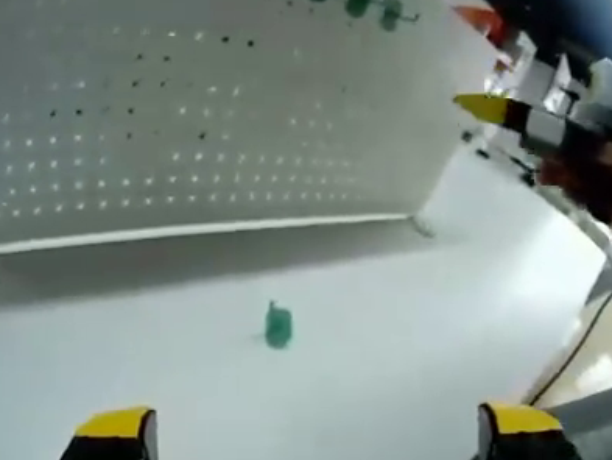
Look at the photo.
foreground pick, the pegboard located at (184,77) vs the spot at pixel (545,331): the pegboard located at (184,77)
foreground pick, the spot at pixel (489,250) vs the spot at pixel (298,456): the spot at pixel (298,456)
foreground pick, the spot at pixel (73,424) vs the spot at pixel (293,384): the spot at pixel (73,424)
foreground pick, the spot at pixel (189,187) vs the spot at pixel (153,47): the spot at pixel (153,47)
